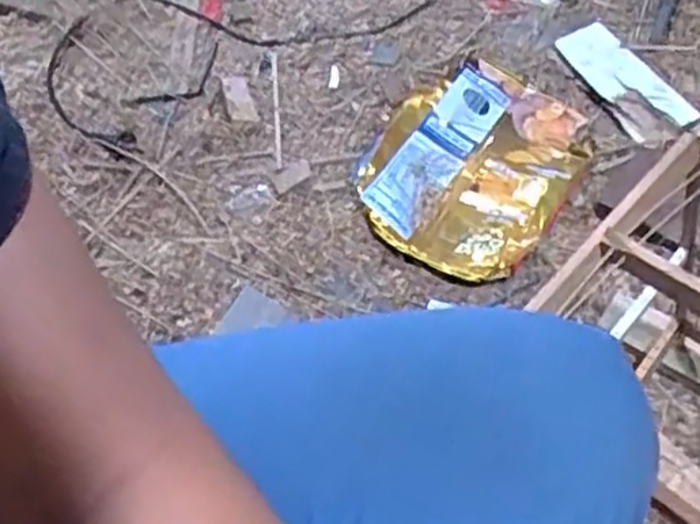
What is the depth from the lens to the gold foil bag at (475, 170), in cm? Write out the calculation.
Edges: (523, 81), (410, 258)
Real size parallel to the image plane ≈ 24.9 cm
Size in pixels = √((523 - 410)² + (258 - 81)²) = 210 px
Focal length ≈ 840 px
Depth = focal length · real size / size in pixels = 840 · 24.9 / 210 = 99.6 cm
